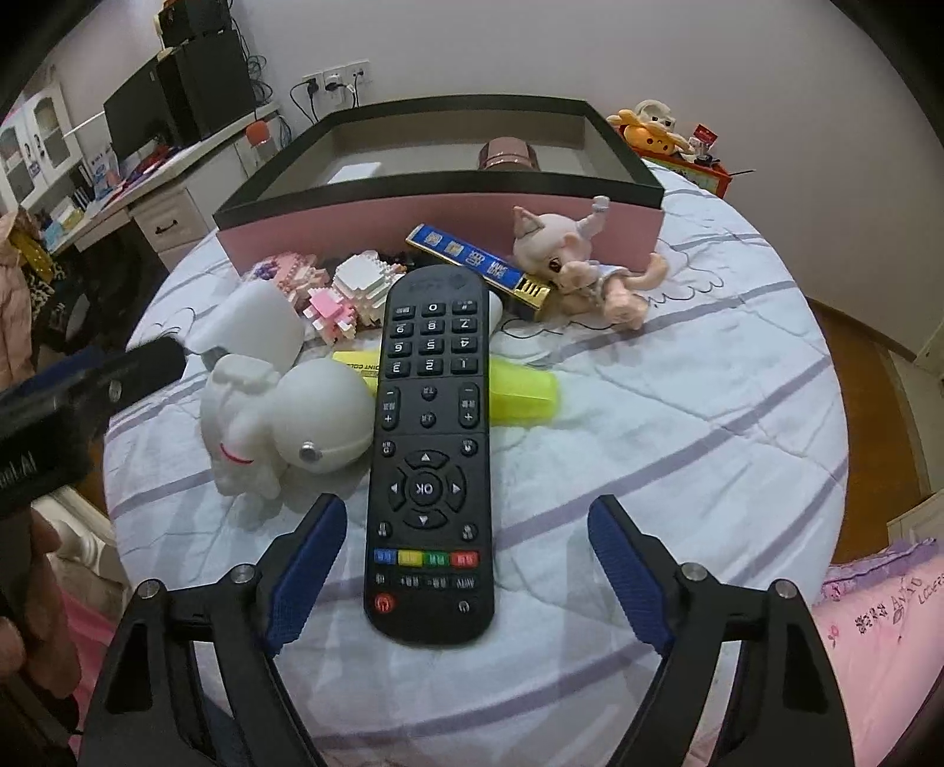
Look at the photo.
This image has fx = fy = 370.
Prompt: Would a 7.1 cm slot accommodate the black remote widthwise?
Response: Yep.

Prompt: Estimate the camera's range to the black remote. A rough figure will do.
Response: 11 cm.

